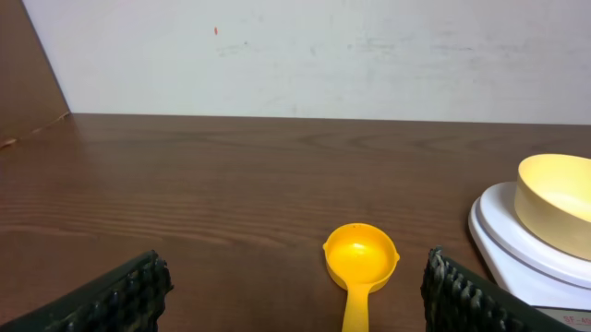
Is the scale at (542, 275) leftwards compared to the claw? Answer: no
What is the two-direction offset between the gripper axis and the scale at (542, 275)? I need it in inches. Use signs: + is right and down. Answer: (8.4, 5.0)
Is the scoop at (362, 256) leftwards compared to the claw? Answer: no
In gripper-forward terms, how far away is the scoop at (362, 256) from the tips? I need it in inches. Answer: 6.1
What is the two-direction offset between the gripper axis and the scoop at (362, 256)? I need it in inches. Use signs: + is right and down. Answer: (2.5, 5.4)
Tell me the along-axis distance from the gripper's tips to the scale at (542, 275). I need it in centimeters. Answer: 12.0
